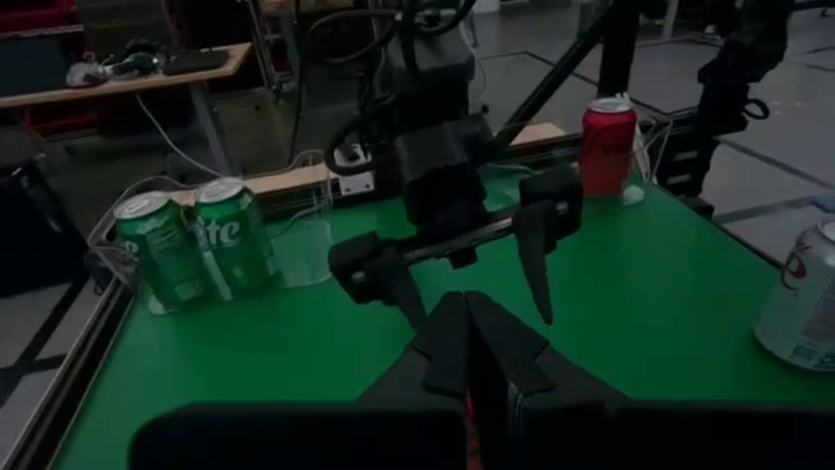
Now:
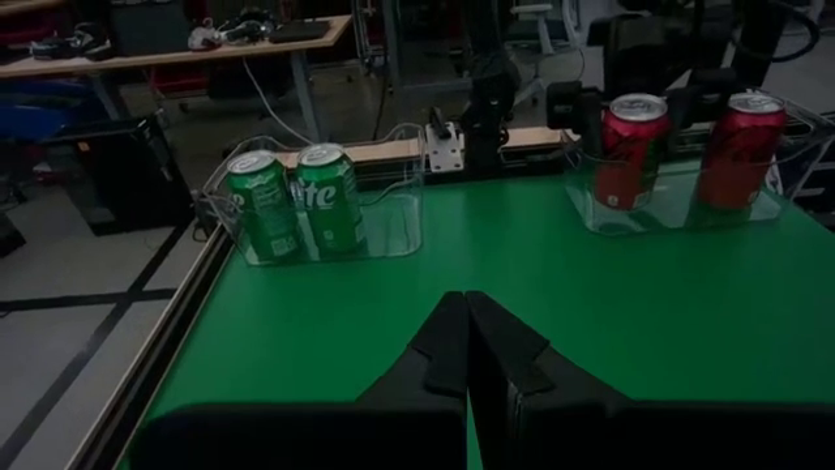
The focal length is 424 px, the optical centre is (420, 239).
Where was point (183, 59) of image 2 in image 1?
[62, 98]
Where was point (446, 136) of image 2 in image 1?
[355, 158]
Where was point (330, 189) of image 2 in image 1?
[234, 225]
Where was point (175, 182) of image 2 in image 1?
[67, 233]
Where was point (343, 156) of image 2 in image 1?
[244, 189]
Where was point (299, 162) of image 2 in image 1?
[196, 200]
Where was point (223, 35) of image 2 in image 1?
[109, 70]
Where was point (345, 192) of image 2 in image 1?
[250, 226]
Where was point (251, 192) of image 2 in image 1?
[144, 238]
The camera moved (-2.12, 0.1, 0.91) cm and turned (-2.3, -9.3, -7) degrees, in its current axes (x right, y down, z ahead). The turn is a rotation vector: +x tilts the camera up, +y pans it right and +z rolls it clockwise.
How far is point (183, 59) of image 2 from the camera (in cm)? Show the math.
Same point in image 1: (62, 98)
Lens distortion: small
Corrected for the turn = (62, 98) rotated by (2.3, 9.3, 7) degrees = (180, 60)
Shift in x = 180 − 183 = -3 px, too small to triangulate
Depth by eye ≈ 208.3 cm
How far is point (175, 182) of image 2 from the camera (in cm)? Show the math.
Same point in image 1: (67, 233)
Lens distortion: small
Corrected for the turn = (67, 233) rotated by (2.3, 9.3, 7) degrees = (173, 183)
Shift in x = 173 − 175 = -2 px, too small to triangulate
Depth by eye ≈ 222.4 cm
